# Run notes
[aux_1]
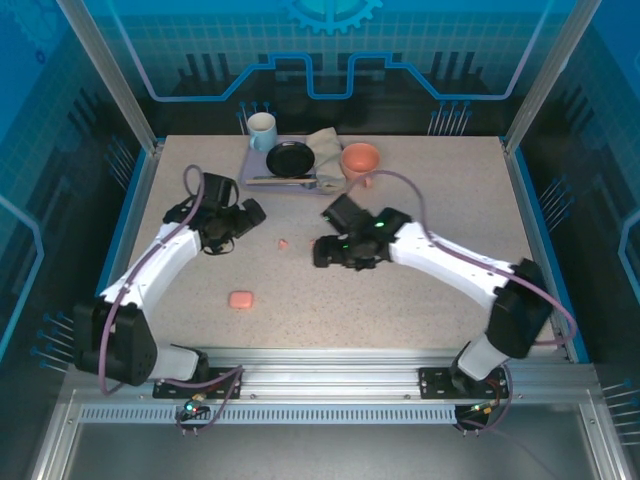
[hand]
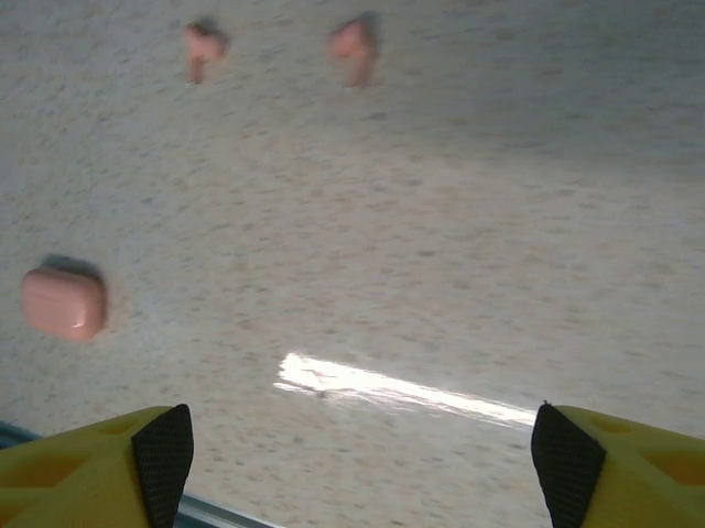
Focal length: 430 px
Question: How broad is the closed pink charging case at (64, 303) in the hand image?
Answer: 0.056m.

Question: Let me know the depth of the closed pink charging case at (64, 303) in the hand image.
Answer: 0.276m.

